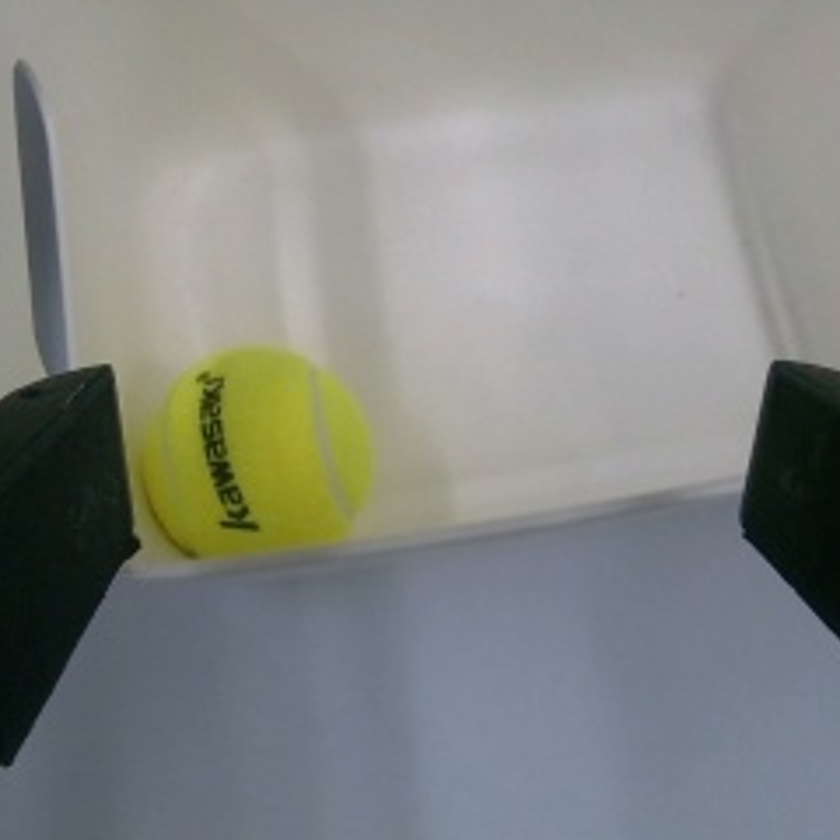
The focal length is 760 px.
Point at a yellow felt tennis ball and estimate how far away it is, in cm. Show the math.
Position in the image: (257, 453)
Edges: (143, 465), (368, 434)
Apparent size = √((368 − 143)² + (465 − 434)²) = 227 px
Real size ≈ 5.9 cm
Depth = focal length × real size / apparent size = 760 × 5.9 / 227 = 19.8 cm
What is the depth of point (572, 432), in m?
0.264
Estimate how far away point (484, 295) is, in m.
0.277
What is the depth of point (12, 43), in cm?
17.6
